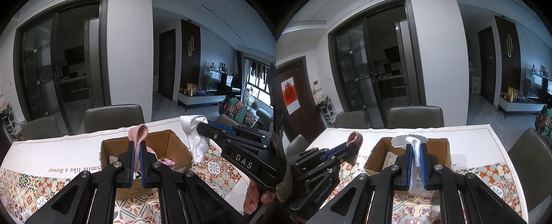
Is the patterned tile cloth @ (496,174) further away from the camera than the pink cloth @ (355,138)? yes
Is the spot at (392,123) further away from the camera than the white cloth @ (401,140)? yes
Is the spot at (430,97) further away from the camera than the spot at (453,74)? yes
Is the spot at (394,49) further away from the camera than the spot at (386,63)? no
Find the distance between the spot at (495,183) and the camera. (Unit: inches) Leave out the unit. 10.0
